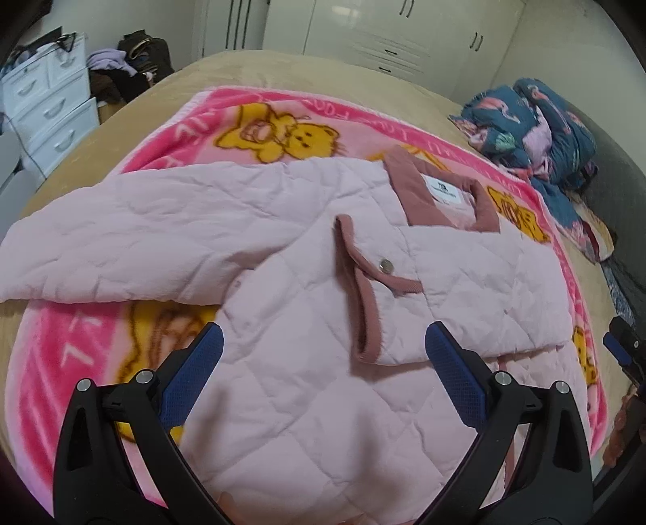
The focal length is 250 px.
I need to know: is the spot at (338, 407) nearer the camera than the spot at (118, 165) is? Write 1 for yes and 0 for no.
1

Which is at less depth: the spot at (443, 91) or the spot at (237, 284)?
The spot at (237, 284).

Which is farther away in this picture, the spot at (405, 366) or the spot at (222, 172)?
The spot at (222, 172).

Tell me how far into the scene the spot at (452, 141) sits, measured from the camera.
Approximately 70.1cm.

What is the Euclidean distance between the spot at (405, 366) and the spot at (338, 407)?
Approximately 7.2cm.

